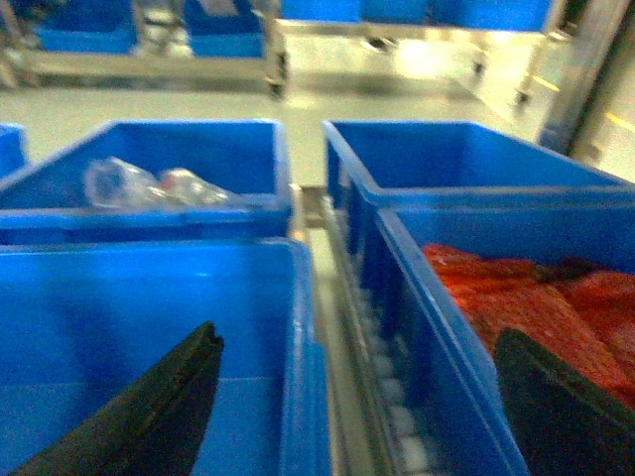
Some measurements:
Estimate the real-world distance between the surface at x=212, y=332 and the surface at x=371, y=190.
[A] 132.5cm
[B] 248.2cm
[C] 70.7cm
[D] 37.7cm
[D] 37.7cm
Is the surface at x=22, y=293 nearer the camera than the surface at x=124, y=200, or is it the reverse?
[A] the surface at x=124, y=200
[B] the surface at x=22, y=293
[B] the surface at x=22, y=293
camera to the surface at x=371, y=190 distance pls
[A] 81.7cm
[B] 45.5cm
[B] 45.5cm
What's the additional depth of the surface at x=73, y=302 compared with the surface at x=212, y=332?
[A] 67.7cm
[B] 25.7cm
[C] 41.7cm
[B] 25.7cm
